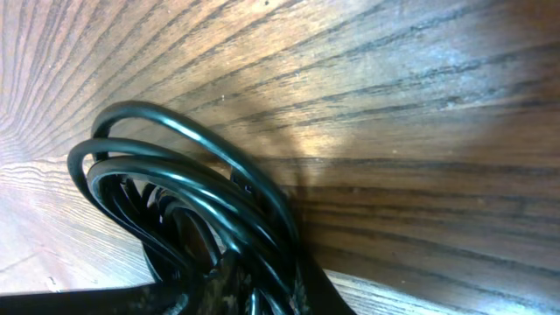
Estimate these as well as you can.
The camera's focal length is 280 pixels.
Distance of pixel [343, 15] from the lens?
6.1 cm

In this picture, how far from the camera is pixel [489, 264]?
6.4 cm

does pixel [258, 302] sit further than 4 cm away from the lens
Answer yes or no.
yes

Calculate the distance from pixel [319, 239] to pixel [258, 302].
2.8 cm

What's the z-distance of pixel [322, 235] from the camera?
9.0 cm

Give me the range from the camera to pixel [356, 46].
6.2 cm

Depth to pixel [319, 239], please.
9.2 cm

